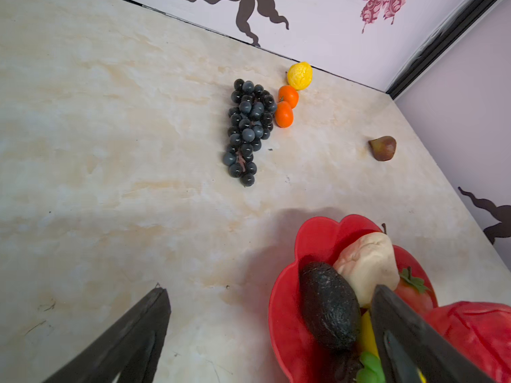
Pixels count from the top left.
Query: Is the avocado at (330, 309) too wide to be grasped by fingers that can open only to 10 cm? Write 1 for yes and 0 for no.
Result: 0
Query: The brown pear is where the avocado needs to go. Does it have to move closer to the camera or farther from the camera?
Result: farther
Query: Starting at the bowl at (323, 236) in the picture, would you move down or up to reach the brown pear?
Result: up
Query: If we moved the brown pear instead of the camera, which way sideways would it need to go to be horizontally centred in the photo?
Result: left
